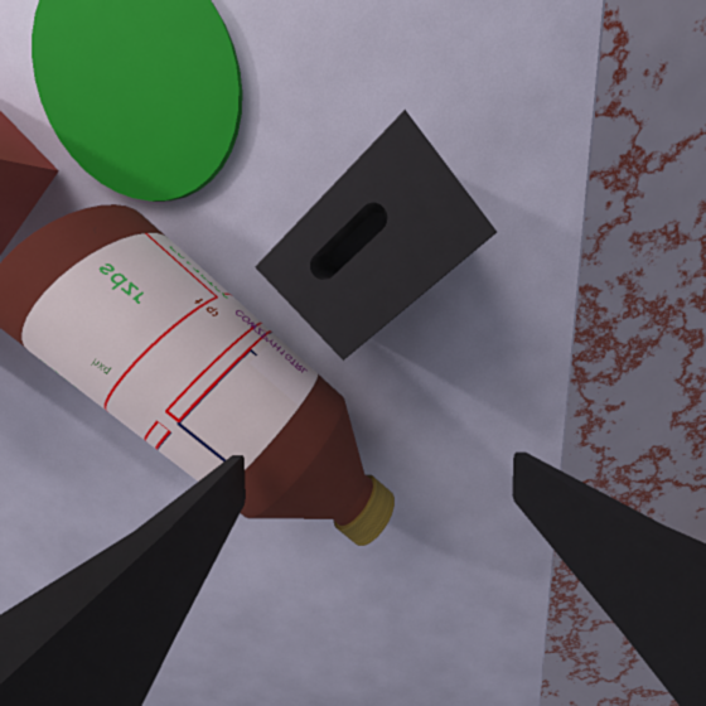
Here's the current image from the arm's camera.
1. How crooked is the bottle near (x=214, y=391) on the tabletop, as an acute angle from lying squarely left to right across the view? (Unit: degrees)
44 degrees
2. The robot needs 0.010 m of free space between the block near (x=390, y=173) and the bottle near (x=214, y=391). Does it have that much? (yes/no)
yes
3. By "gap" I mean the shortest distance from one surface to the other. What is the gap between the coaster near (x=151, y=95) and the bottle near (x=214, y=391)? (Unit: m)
0.013 m
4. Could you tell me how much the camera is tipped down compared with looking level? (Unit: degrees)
70 degrees
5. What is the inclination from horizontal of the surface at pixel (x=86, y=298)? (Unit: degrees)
27 degrees
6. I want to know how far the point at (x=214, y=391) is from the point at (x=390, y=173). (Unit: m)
0.094 m
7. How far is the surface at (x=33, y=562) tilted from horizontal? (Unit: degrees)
0 degrees
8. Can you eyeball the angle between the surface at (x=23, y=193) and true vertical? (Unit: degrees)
0 degrees
